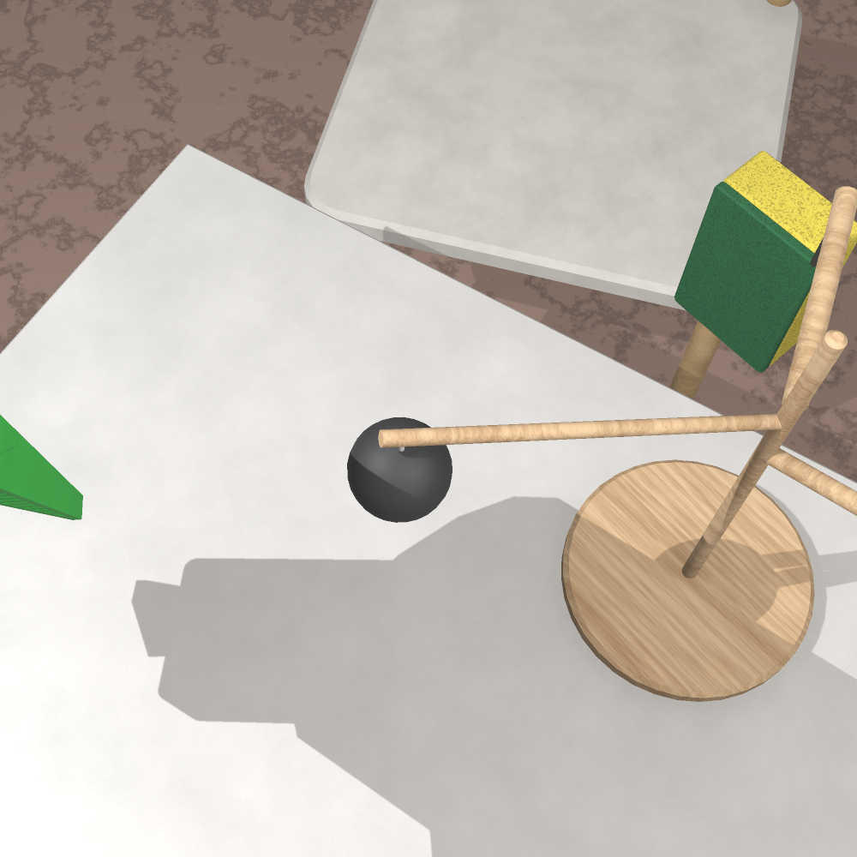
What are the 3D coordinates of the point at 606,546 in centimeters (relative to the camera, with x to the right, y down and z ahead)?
(10.1, 6.7, 68.1)

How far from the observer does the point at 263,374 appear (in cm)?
74.2

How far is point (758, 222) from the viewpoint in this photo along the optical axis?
0.592 meters

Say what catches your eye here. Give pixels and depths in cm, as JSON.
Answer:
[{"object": "sponge", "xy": [756, 260], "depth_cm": 61.1}]

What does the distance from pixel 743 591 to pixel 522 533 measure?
128mm

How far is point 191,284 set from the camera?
2.529ft

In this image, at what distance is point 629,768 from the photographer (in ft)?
2.094

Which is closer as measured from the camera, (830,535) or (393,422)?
(393,422)

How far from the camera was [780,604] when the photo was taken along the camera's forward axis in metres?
0.668

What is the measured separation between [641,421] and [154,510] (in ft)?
1.070

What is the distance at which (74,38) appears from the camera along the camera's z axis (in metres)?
1.826

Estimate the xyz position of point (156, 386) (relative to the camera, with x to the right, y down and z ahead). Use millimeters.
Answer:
(-167, -26, 736)

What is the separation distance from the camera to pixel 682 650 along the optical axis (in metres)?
0.654

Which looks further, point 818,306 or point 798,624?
point 798,624

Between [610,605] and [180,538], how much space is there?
0.247 meters

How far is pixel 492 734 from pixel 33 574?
0.272 meters

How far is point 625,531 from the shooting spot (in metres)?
0.686

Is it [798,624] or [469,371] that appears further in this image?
[469,371]
